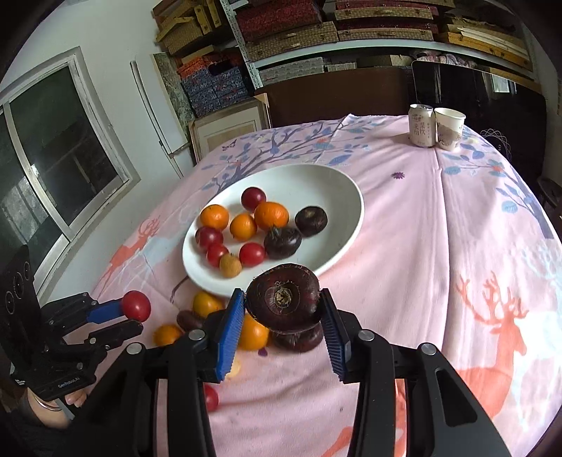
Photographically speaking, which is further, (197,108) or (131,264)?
(197,108)

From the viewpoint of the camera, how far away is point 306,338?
17.3 centimetres

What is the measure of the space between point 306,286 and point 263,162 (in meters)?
0.44

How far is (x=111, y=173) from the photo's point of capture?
1038 millimetres

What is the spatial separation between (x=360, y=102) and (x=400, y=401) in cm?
126.6

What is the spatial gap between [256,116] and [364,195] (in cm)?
114.8

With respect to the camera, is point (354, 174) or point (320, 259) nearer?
point (320, 259)

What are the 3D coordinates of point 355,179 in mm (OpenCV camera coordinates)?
(126, -105, 349)

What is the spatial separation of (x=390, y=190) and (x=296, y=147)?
30.6 centimetres

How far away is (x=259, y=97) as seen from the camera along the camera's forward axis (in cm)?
109.9

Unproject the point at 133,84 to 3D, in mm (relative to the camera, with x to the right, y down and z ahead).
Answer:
(-1012, -1057, 910)

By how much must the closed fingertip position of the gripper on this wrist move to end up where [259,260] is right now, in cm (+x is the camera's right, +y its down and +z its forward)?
(-2.8, -1.3, 12.4)

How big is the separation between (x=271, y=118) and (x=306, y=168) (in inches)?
41.71

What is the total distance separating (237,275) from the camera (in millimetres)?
260

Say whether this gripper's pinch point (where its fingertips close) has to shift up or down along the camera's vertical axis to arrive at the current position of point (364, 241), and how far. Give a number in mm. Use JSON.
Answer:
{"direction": "up", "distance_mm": 34}

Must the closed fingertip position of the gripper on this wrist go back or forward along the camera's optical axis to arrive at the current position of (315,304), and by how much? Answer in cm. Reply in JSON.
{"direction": "back", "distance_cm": 1.8}

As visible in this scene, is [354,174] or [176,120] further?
[176,120]

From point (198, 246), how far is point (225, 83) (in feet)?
4.75

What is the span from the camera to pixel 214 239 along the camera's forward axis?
0.932 feet

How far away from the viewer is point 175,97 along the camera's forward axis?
1.23 meters

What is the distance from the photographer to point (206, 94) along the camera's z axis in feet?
4.20

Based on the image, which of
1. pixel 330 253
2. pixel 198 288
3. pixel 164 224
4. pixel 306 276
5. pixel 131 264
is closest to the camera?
pixel 306 276

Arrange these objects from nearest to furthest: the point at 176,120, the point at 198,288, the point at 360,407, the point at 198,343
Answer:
the point at 360,407 → the point at 198,343 → the point at 198,288 → the point at 176,120

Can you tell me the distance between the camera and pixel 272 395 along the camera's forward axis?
155mm

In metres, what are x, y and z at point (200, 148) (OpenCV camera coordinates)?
(-0.615, -0.683, 1.428)

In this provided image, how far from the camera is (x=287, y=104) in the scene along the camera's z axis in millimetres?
1117

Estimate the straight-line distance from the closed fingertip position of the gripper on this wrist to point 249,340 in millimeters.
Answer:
78
